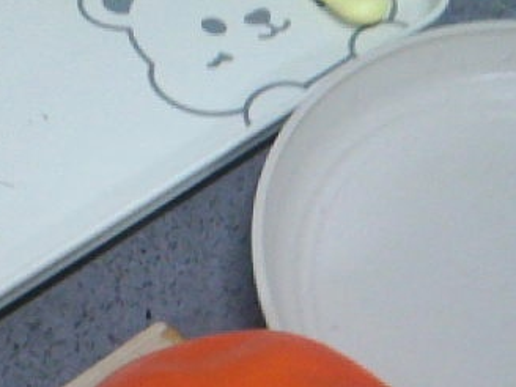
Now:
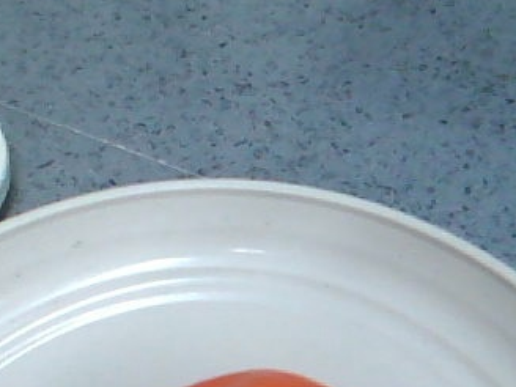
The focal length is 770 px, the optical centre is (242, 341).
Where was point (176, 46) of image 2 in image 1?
out of view
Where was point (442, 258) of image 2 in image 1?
out of view
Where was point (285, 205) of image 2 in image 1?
out of view
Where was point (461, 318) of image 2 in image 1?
out of view
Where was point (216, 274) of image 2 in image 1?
out of view
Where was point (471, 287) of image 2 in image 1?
out of view
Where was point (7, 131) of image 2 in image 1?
out of view
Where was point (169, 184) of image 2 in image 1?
out of view
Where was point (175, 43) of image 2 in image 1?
out of view
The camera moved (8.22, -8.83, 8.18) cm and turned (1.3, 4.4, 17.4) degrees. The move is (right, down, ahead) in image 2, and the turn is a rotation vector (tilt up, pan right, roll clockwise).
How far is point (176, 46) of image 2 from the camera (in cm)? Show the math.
In image 1: out of view, so can't triangulate
Estimated depth ≈ 27.4 cm
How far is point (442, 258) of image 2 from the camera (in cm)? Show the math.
In image 1: out of view, so can't triangulate
Estimated depth ≈ 18.4 cm
